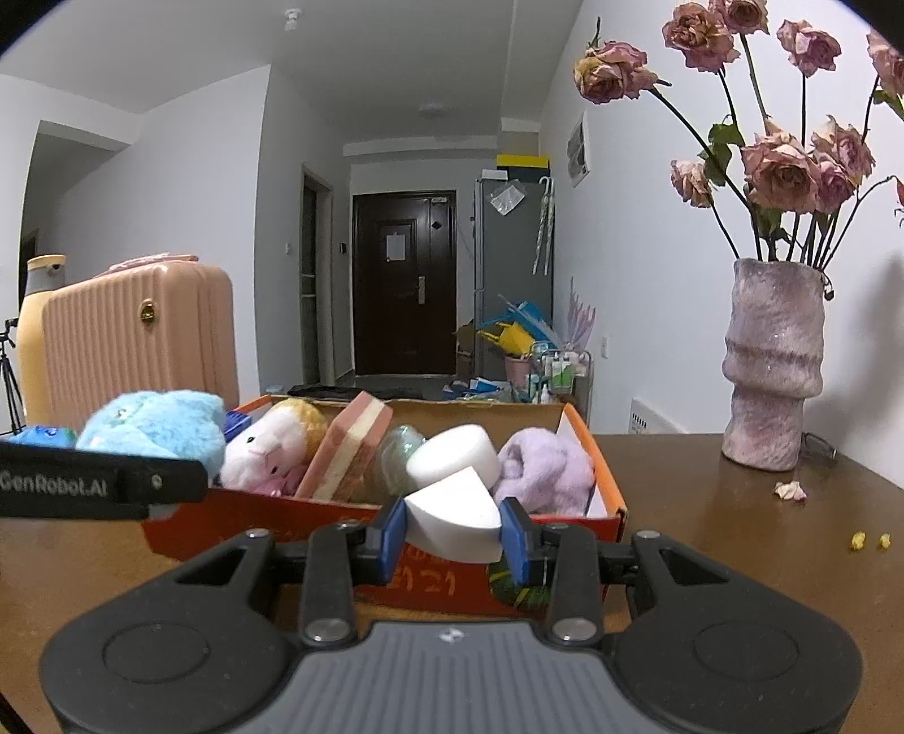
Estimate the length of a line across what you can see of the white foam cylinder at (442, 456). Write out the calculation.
Physical span ≈ 5.9 cm
Edge pixels: (411, 456), (496, 456)
Span in pixels = 496 - 411 = 85 px
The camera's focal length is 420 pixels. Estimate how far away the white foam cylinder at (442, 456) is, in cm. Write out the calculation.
Depth = focal length * physical span / span in pixels = 420 * 5.9 / 85 = 29.2 cm
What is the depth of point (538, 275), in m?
2.841
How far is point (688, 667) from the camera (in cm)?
4.3
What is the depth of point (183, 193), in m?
2.258
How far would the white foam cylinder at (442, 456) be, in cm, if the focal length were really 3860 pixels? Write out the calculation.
Depth = focal length * physical span / span in pixels = 3860 * 5.9 / 85 = 267.9 cm
